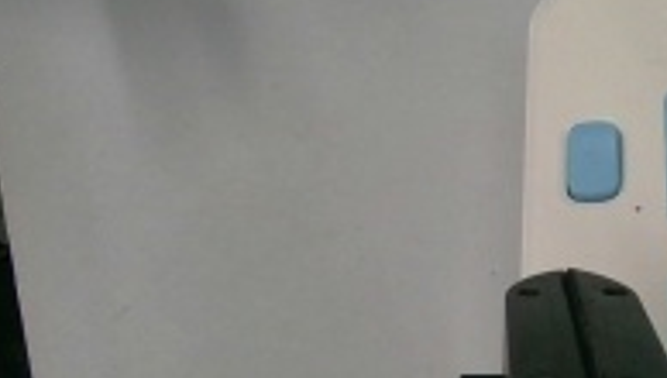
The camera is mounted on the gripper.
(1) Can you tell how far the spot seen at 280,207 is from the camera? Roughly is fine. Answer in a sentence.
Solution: From the viewpoint of this photo, the spot seen at 280,207 is 22 centimetres away.
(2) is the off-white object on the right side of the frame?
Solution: Yes, right side.
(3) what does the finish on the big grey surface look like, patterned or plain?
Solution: It's plain grey with no printed pattern, just some soft darker shading.
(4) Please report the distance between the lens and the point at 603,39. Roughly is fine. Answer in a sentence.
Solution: Measured from the camera, the point at 603,39 is 17 centimetres away.
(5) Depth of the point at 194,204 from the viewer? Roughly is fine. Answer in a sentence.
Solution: The range from the camera to the point at 194,204 is 24 centimetres.
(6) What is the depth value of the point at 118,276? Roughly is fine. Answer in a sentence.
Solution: The z-distance from the camera to the point at 118,276 is 24 centimetres.
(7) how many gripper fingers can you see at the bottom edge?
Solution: Two dark fingers are visible, side by side.
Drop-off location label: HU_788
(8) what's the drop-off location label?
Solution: HU_788
